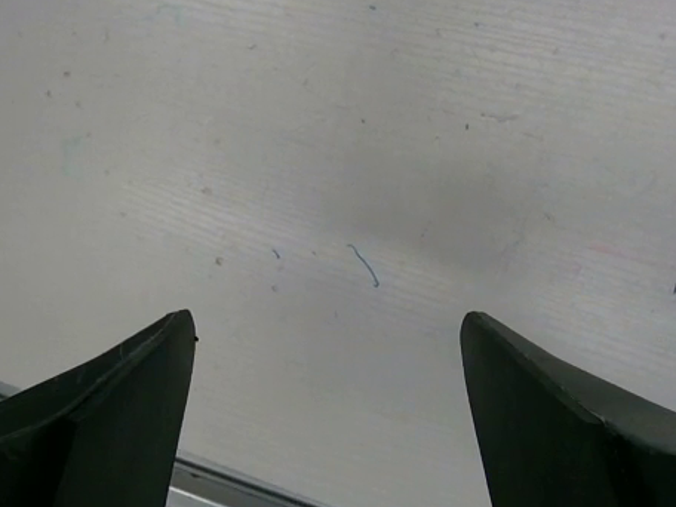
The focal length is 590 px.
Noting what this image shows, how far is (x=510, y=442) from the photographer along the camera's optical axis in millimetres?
110

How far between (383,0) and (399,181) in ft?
0.257

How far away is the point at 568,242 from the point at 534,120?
5.5 cm

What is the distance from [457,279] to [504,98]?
82mm

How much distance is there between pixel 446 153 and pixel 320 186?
0.197 ft

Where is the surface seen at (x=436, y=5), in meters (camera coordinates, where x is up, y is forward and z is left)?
(0.105, 0.248, -0.042)

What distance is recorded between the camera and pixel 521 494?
0.342 feet

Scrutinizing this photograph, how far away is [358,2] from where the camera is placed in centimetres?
25.5

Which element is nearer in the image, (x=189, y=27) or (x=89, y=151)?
(x=189, y=27)

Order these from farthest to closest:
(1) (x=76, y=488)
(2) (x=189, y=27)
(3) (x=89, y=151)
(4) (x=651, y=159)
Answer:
(3) (x=89, y=151) → (2) (x=189, y=27) → (4) (x=651, y=159) → (1) (x=76, y=488)

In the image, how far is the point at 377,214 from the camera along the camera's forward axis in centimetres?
27.2

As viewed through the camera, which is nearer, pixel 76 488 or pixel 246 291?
pixel 76 488

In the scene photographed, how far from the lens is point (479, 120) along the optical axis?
0.253 m

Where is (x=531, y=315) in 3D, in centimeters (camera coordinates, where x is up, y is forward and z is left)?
(-2.8, 26.5, -8.8)

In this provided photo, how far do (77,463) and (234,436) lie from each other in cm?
24.5

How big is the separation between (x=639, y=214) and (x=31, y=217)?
11.96 inches

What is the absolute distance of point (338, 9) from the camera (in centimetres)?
25.7

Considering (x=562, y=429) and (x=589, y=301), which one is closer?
(x=562, y=429)

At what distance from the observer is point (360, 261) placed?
279 mm

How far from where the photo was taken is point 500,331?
0.127 meters

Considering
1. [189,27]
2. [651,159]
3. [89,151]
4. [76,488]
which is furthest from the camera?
[89,151]

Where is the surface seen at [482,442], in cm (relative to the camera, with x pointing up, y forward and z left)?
(-4.3, 13.2, -3.3)

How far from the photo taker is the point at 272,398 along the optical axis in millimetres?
305
